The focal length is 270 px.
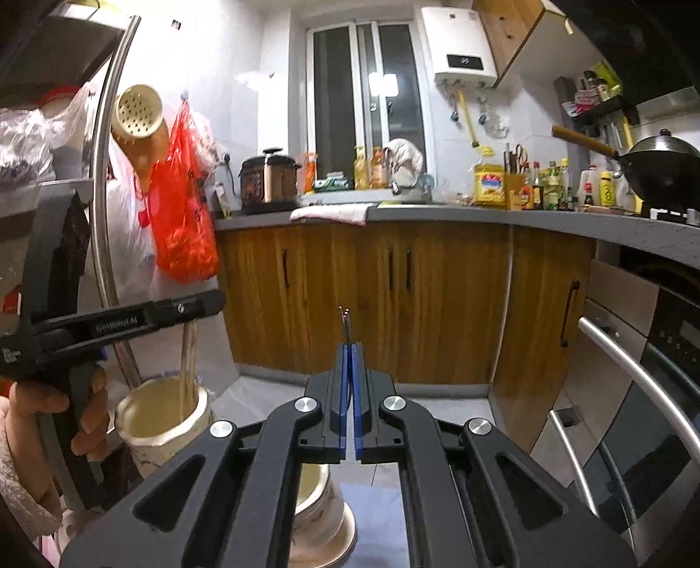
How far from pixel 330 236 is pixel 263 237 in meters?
0.28

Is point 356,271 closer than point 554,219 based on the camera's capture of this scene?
No

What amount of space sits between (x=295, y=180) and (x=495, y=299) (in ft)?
3.23

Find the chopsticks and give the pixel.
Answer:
(188,362)

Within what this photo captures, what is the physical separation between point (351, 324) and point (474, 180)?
0.93 metres

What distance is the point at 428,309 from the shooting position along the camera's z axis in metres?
0.95

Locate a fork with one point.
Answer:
(345,326)

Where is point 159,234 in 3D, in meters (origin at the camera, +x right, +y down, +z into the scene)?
(-0.573, -0.161, 0.669)

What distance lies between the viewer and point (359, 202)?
143.0 cm

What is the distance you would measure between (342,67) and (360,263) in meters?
1.44

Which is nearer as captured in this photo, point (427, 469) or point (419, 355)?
point (427, 469)

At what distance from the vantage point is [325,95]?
143.7 cm

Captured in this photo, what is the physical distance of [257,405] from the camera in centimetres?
106.8

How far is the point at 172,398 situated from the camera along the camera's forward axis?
176 millimetres

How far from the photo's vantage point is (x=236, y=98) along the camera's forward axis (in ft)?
3.60

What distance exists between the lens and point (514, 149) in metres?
1.03

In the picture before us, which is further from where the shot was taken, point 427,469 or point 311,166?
point 311,166

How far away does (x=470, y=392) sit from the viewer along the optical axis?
100.6 centimetres

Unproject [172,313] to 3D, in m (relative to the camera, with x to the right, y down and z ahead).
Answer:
(-0.114, 0.017, 0.150)
